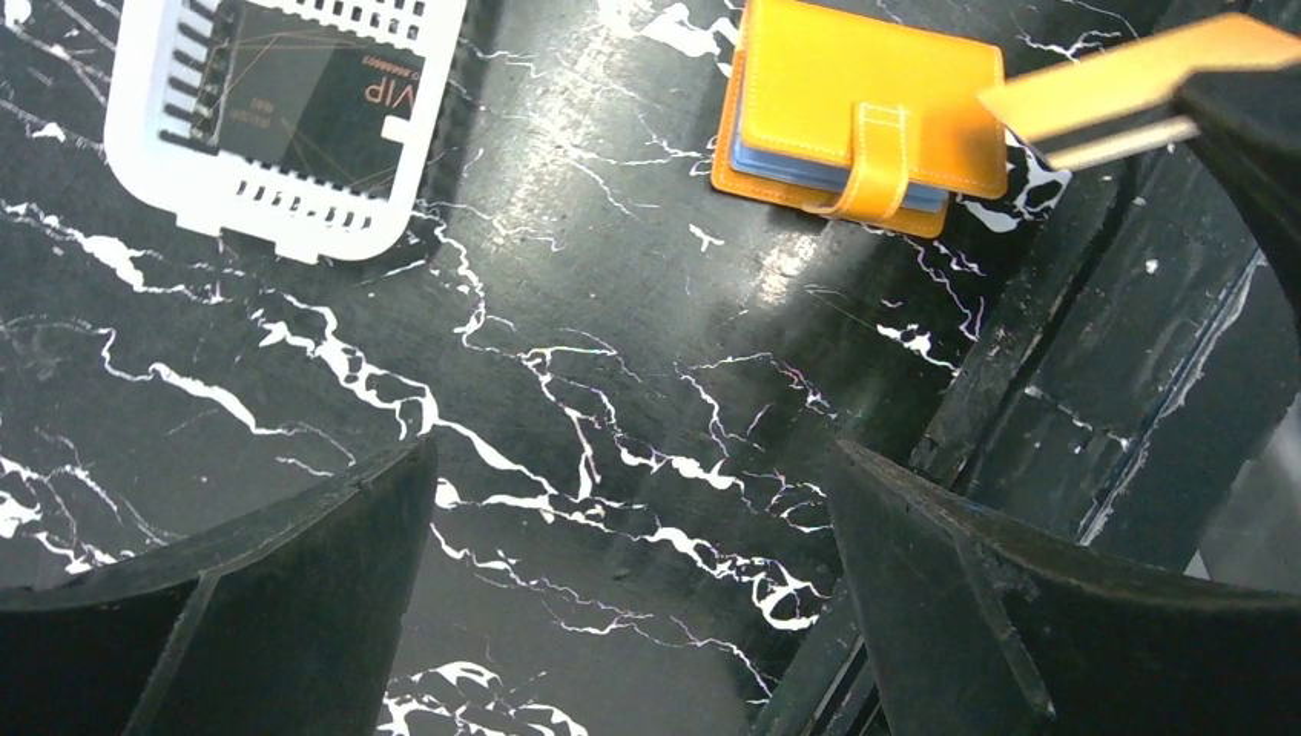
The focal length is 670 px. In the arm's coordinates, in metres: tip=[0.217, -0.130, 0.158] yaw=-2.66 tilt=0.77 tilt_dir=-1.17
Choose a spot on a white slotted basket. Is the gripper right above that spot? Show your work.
White slotted basket: pixel (227, 192)
Where the gripper would land: (607, 377)
Offset right in the picture ≈ -0.146 m
Offset up in the picture ≈ 0.075 m
Picture right, in the arm's axes = (cos(yaw), sin(yaw)) = (cos(-2.66), sin(-2.66)) = (-0.886, -0.463)
Picture up, in the arm's axes = (-sin(yaw), cos(yaw)) = (0.463, -0.886)
Move = offset right × picture right + offset up × picture up = -0.146 × (-0.886, -0.463) + 0.075 × (0.463, -0.886) = (0.164, 0.001) m
Goal = tip + move = (0.217, -0.130) + (0.164, 0.001) = (0.381, -0.129) m
Distance to move = √(0.164² + 0.001²) = 0.164 m
Lined up (within 0.02 m)? 0.164 ≥ 0.02, so no
